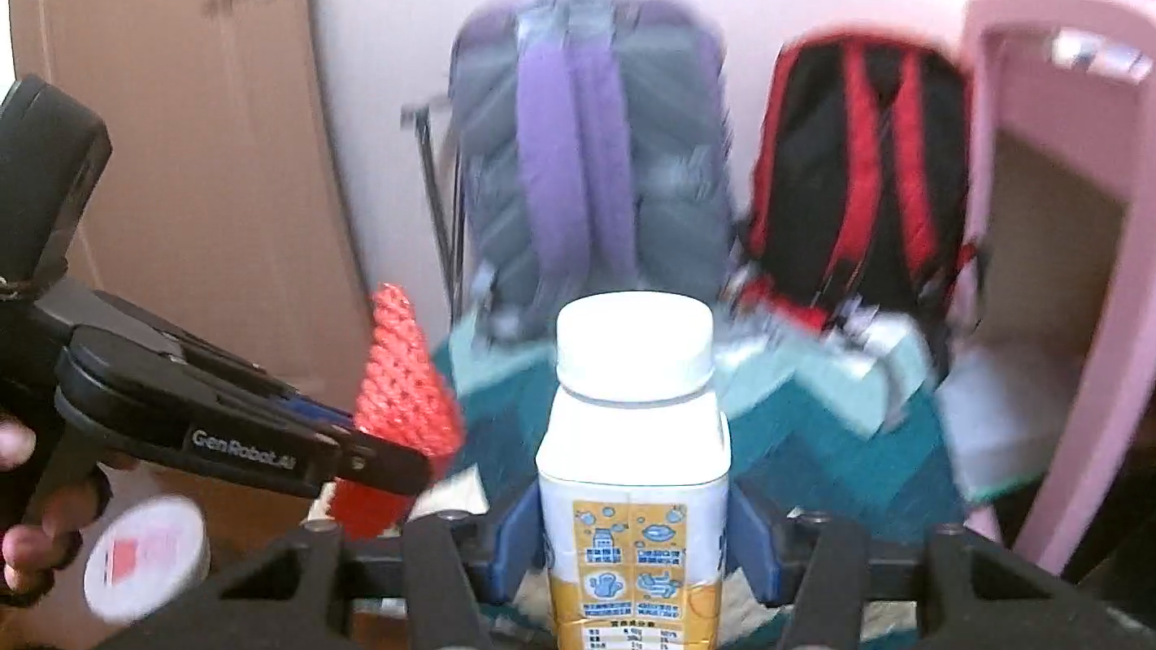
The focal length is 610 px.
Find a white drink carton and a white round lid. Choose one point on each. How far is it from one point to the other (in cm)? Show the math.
White drink carton: pixel (632, 486), depth ≈ 11.2 cm
White round lid: pixel (143, 555), depth ≈ 67.1 cm
Difference in the image plane ≈ 84.4 cm
Depth difference = 67.1 - 11.2 = 55.9 cm
Straight-line distance = √(difference in the image plane² + depth difference²) = √(84.4² + 55.9²) = 101.2 cm
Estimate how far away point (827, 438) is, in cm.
54.5
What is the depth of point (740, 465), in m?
0.53
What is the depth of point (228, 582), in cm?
6.6
